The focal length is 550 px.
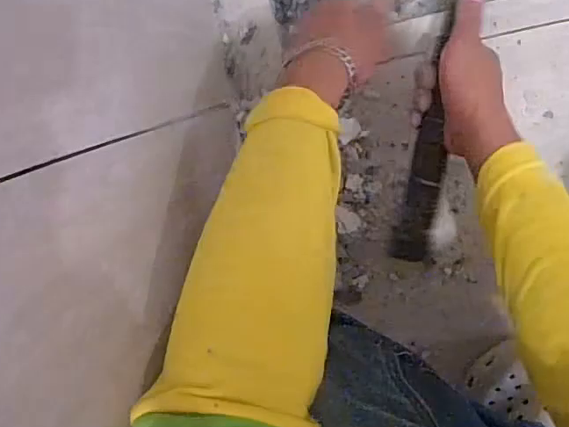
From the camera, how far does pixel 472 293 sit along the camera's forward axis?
58.0 centimetres

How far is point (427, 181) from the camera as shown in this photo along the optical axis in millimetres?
467

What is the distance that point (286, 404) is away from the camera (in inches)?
11.66

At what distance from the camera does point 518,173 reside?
36.6 cm

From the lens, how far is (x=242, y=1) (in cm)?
55.3

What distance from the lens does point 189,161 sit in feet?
1.487

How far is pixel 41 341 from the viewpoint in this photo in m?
0.242

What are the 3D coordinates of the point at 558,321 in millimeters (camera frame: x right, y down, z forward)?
(171, 73, 311)

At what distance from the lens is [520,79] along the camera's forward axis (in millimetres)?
510

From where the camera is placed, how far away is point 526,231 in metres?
0.352

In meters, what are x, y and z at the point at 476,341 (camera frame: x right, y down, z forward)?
(0.217, 0.152, 0.593)
